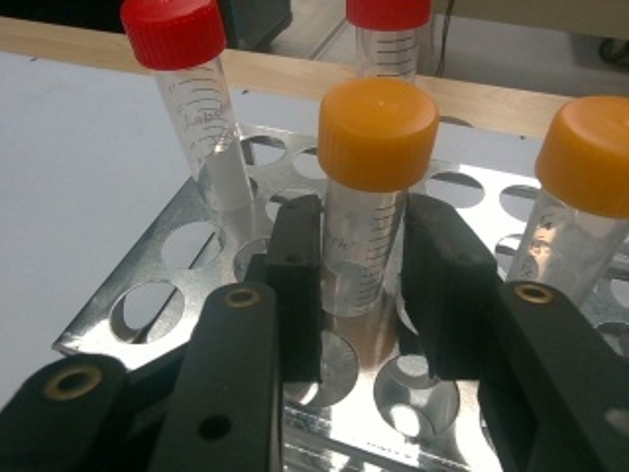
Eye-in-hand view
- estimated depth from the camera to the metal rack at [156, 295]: 0.205 m
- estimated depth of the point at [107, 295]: 0.116 m
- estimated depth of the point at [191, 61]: 0.096 m
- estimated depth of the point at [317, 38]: 2.005 m
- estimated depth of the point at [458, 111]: 0.338 m
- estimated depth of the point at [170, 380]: 0.066 m
